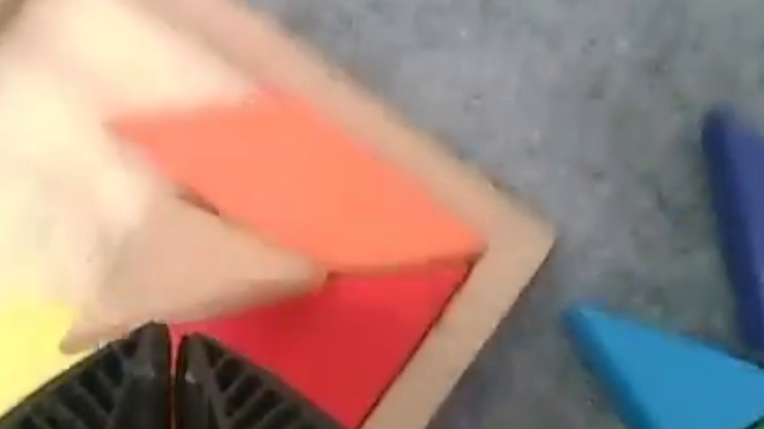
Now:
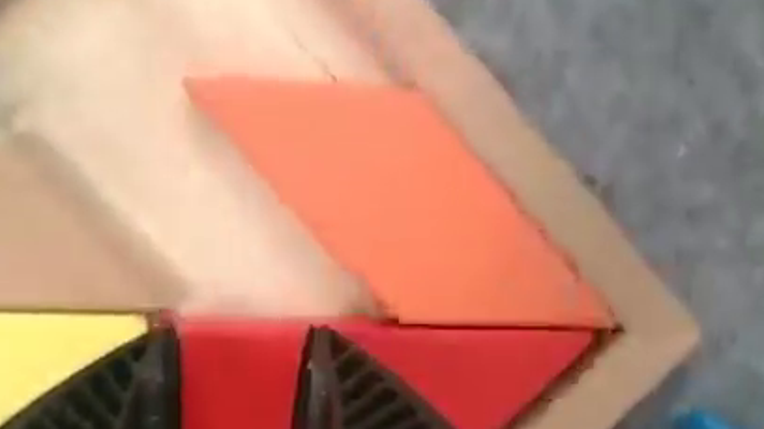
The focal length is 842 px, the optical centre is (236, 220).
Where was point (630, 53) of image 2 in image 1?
[449, 38]
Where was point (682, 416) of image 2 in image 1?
[566, 312]
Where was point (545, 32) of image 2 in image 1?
[379, 35]
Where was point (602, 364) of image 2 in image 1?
[477, 281]
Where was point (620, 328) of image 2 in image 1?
[487, 251]
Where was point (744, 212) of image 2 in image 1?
[574, 144]
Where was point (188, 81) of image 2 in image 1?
[105, 121]
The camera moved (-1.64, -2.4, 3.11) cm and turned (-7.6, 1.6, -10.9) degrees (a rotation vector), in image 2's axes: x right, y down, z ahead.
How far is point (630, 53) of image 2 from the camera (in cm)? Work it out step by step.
In image 1: (449, 38)
Lens distortion: small
Corrected for the turn = (449, 38) rotated by (7.6, -1.6, 10.9) degrees = (473, -37)
Parallax in x = 473 - 630 = -157 px
Pixels from centre = 473 - 236 = 237 px
Depth = (focal length × move right - pixels from centre × move ahead) / parallax = (842 × (-1.64) - 237 × 3.11) / (-157) = (-1380.88 - 737.07) / (-157) = -2117.95 / (-157) = 13.5 cm
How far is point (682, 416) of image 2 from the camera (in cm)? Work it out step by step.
In image 1: (566, 312)
Lens distortion: small
Corrected for the turn = (566, 312) rotated by (7.6, -1.6, 10.9) degrees = (524, 257)
Parallax in y = 257 - 416 = -159 px
Pixels from centre = 257 - 220 = 37 px
Depth = (focal length × move down - pixels from centre × move ahead) / parallax = (842 × (-2.4) - 37 × 3.11) / (-159) = (-2020.8 - 115.07) / (-159) = -2135.87 / (-159) = 13.4 cm
